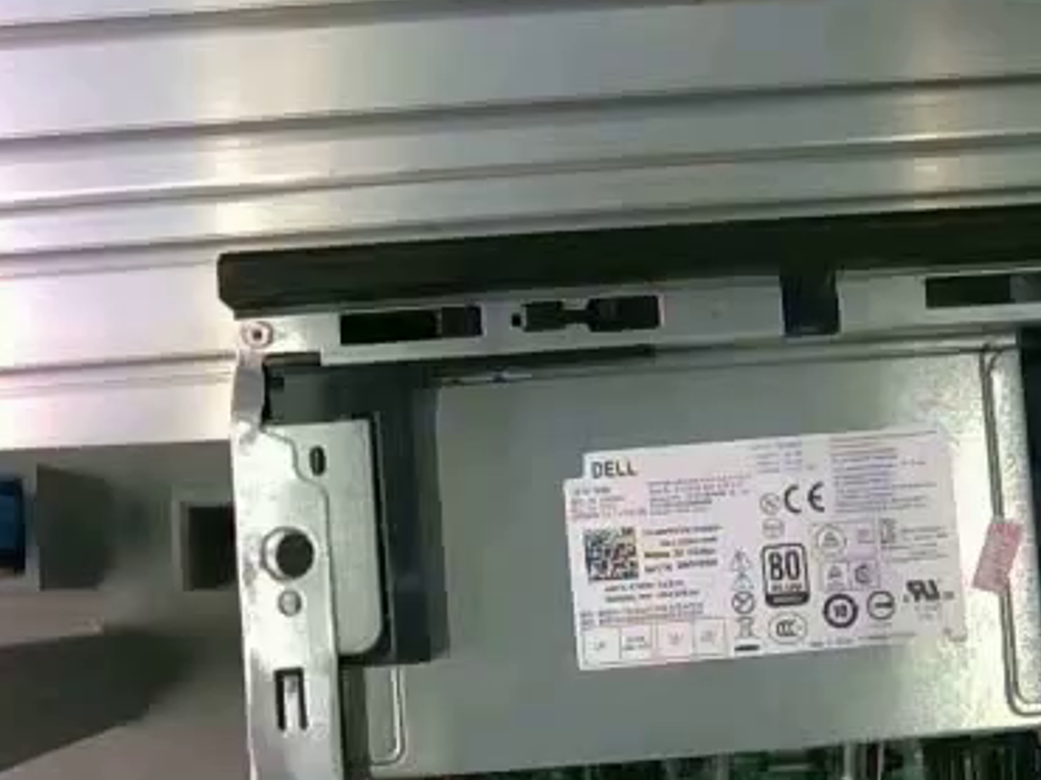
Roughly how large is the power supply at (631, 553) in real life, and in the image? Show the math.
True span ≈ 12.9 cm
Edge pixels: (380, 571), (1032, 525)
Apparent span = sqrt((1032 - 380)^2 + (571 - 525)^2) = 654 px
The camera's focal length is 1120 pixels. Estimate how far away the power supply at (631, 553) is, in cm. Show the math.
Distance = focal length * true span / apparent span = 1120 * 12.9 / 654 = 22.1 cm
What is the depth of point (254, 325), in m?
0.211
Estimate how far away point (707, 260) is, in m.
0.211
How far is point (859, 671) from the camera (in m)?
0.220
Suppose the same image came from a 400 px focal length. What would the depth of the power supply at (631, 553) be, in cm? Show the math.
Distance = focal length * true span / apparent span = 400 * 12.9 / 654 = 7.9 cm
